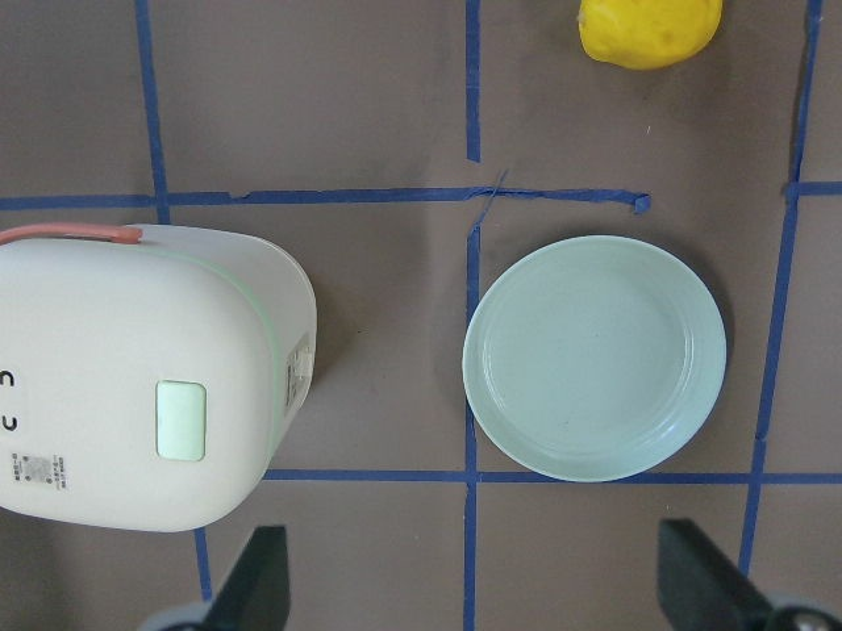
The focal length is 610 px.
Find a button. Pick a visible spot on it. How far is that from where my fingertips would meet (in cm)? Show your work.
Where the fingertips would meet: at (470, 539), depth ≈ 16.0 cm
Button: at (179, 401), depth ≈ 31.8 cm
Forward = object depth − fingertip depth = 31.8 − 16.0 = 15.8 cm
Right of the fingertips ≈ -14.1 cm
Down from the fingertips ≈ -1.3 cm
Straight-line distance = √(forward² + right² + down²) = √(15.8² + (-14.1)² + (-1.3)²) = 21.2 cm
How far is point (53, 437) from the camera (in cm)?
32.6
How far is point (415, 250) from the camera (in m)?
0.479
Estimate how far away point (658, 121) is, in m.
0.446
